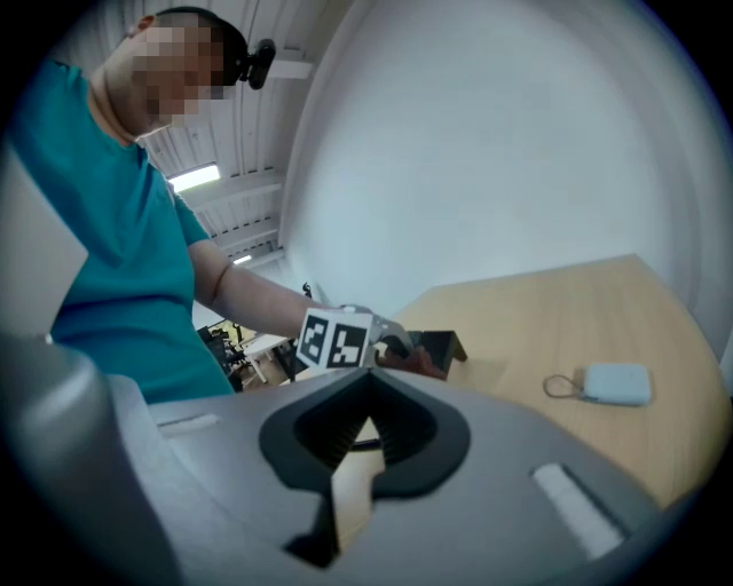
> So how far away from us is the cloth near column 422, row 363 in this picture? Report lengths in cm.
26.5 cm
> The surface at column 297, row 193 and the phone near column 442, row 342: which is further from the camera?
The surface at column 297, row 193
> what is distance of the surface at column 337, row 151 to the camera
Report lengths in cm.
115.1 cm
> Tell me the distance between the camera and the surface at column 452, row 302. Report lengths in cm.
67.2 cm
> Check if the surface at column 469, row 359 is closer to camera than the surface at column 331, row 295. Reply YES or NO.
YES
